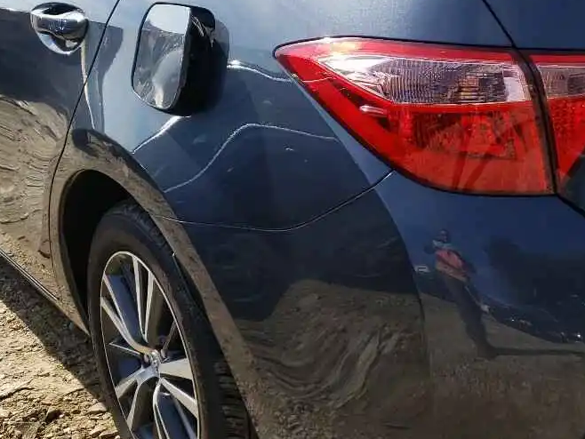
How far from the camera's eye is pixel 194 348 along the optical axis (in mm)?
2210

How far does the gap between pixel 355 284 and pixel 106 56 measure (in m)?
0.85

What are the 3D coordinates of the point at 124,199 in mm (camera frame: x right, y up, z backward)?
(-355, 46, -2424)

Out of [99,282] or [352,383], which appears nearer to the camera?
[352,383]

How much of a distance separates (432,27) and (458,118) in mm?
149

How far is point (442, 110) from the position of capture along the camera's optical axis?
1650 millimetres

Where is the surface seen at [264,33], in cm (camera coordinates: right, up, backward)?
(-5, 32, -191)

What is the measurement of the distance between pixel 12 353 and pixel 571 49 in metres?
2.38

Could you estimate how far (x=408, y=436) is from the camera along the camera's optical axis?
1.83 m

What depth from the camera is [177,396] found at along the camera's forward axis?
2.42m

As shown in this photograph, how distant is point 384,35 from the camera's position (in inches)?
67.5

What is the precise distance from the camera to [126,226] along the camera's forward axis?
233 centimetres

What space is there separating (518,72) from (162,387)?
47.4 inches

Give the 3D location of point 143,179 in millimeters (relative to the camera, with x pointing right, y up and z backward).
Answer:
(-280, 78, -2157)

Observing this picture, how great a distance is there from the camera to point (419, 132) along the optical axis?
65.8 inches

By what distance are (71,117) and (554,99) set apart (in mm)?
1205

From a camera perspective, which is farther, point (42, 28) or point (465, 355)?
point (42, 28)

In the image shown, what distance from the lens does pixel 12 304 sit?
3872 mm

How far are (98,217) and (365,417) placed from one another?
102cm

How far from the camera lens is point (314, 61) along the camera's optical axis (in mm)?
1801

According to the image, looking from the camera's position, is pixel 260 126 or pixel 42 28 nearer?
pixel 260 126
